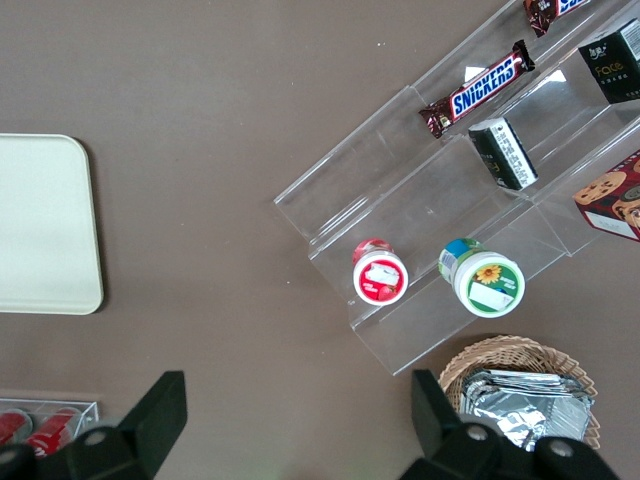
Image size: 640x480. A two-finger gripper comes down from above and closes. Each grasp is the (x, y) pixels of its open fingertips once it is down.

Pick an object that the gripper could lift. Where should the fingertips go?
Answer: [[442, 81], [500, 105]]

